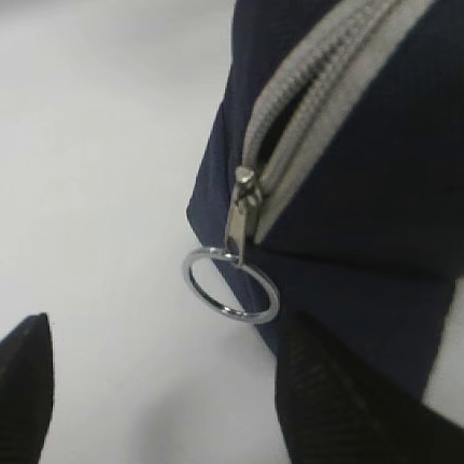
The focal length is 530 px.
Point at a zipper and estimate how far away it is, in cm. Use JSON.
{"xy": [337, 59], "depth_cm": 9.8}
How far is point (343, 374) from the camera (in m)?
0.09
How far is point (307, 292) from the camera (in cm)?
15.8
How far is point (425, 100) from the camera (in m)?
0.10
